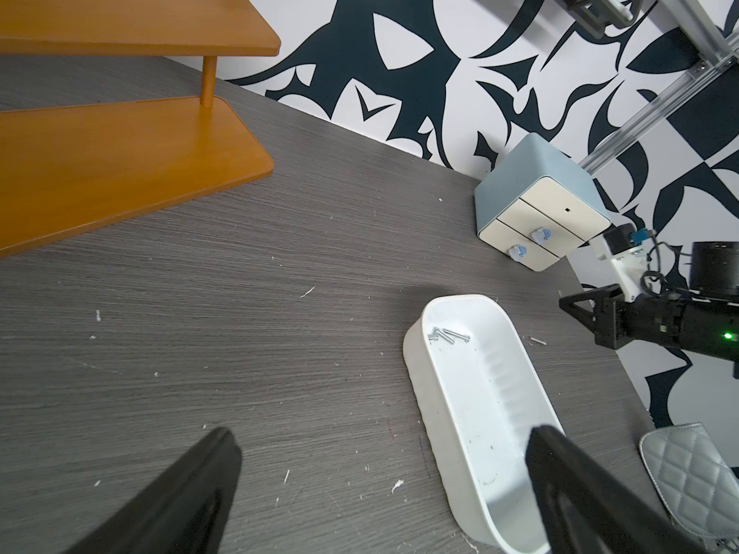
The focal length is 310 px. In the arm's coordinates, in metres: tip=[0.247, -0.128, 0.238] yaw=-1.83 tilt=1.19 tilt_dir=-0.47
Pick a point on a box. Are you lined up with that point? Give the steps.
Box: at (488, 402)
Going straight down, the gripper lands at: (241, 500)
Error right in the picture ≈ 0.291 m
Error up in the picture ≈ 0.111 m
Picture right, in the arm's axes = (cos(yaw), sin(yaw)) = (cos(-1.83), sin(-1.83)) = (-0.256, -0.967)
Picture up, in the arm's axes = (-sin(yaw), cos(yaw)) = (0.967, -0.256)
Move = error right × picture right + error up × picture up = 0.291 × (-0.256, -0.967) + 0.111 × (0.967, -0.256) = (0.033, -0.310) m
Target = tip + move = (0.247, -0.128) + (0.033, -0.310) = (0.280, -0.438) m
Length of the move = √(0.033² + (-0.310)²) = 0.312 m
Lined up (within 0.02 m)? 0.312 ≥ 0.02, so no
